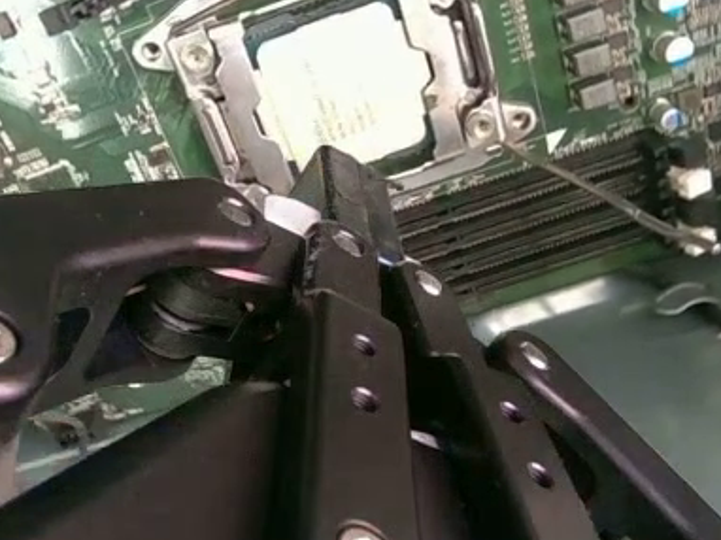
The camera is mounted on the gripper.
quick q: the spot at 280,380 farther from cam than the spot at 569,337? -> Nope.
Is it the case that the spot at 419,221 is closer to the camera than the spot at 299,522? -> Nope.
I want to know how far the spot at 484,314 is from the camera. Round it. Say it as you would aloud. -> Twenty-six centimetres.
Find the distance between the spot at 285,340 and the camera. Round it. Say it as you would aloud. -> Ten centimetres.
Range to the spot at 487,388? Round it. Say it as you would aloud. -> Ten centimetres.
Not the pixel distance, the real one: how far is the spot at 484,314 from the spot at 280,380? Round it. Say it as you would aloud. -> Eighteen centimetres.
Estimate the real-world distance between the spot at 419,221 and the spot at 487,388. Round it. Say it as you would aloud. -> Fourteen centimetres.
